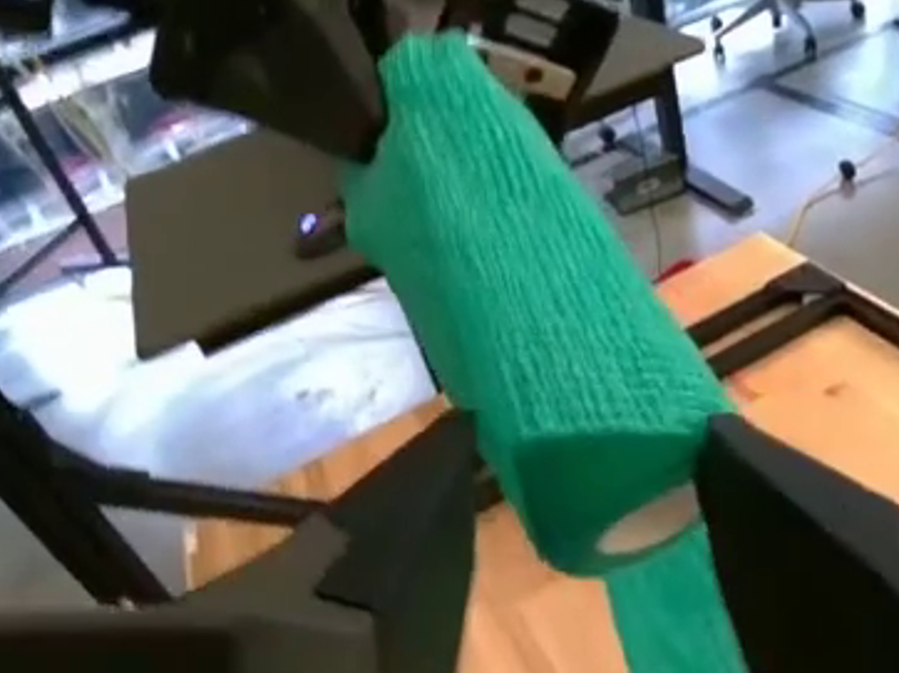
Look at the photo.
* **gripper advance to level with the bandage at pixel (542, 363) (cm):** 0.7
